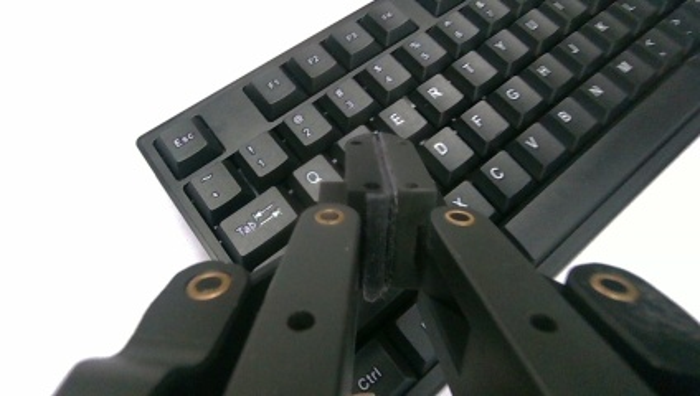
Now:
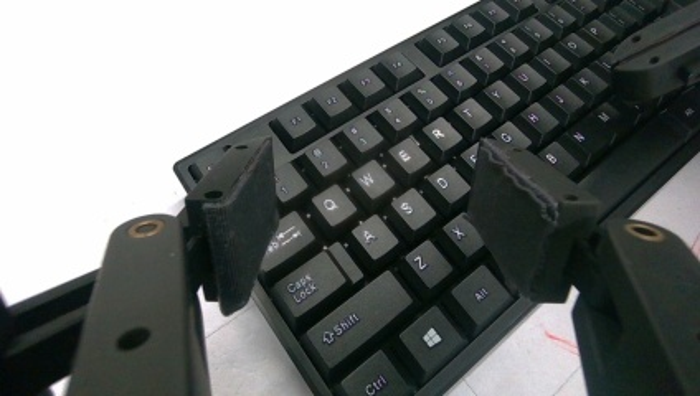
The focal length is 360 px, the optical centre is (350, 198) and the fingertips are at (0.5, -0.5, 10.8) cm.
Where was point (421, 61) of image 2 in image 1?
[415, 11]
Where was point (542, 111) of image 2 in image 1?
[553, 63]
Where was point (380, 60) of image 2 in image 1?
[367, 11]
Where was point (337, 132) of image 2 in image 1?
[320, 96]
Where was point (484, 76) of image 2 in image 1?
[487, 25]
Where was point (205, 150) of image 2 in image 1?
[171, 122]
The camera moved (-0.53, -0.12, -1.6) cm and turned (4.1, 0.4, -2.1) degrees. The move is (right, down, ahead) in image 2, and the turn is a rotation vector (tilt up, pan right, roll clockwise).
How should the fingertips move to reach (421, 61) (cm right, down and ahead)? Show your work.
In image 1: (415, 11)
Lens distortion: small
Without the rotation = (415, 11) rotated by (-4.1, -0.4, 2.1) degrees = (416, 45)
Parallax in y = 45 − 61 = -16 px
Pixels from centre = 45 − 198 = -153 px
Depth = (focal length × move down − pixels from centre × move ahead) ÷ parallax = (360 × (-0.12) − (-153) × (-1.6)) ÷ (-16) = (-43.2 − 244.8) ÷ (-16) = -288 ÷ (-16) = 18.0 cm
Right of the camera = (x − centre x) × depth ÷ focal length = (421 − 350) × 18.0 ÷ 360 = 3.5 cm
Down from the camera = (y − centre y) × depth ÷ focal length = (61 − 198) × 18.0 ÷ 360 = -6.8 cm
Offset = (right, down, depth) − fingertips = (3.5, -6.8, 18.0) − (0.5, -0.5, 10.8) = (3.0, -6.3, 7.2) cm
Between the fingers? no
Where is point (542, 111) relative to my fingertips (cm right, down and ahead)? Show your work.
In image 1: (553, 63)
Lens distortion: small
Without the rotation = (553, 63) rotated by (-4.1, -0.4, 2.1) degrees = (549, 99)
Parallax in y = 99 − 111 = -12 px
Pixels from centre = 99 − 198 = -99 px
Depth = (focal length × move down − pixels from centre × move ahead) ÷ parallax = (360 × (-0.12) − (-99) × (-1.6)) ÷ (-12) = (-43.2 − 158.4) ÷ (-12) = -201.6 ÷ (-12) = 16.8 cm
Right of the camera = (x − centre x) × depth ÷ focal length = (542 − 350) × 16.8 ÷ 360 = 9.0 cm
Down from the camera = (y − centre y) × depth ÷ focal length = (111 − 198) × 16.8 ÷ 360 = -4.1 cm
Offset = (right, down, depth) − fingertips = (9.0, -4.1, 16.8) − (0.5, -0.5, 10.8) = (8.5, -3.6, 6.0) cm
Between the fingers? no
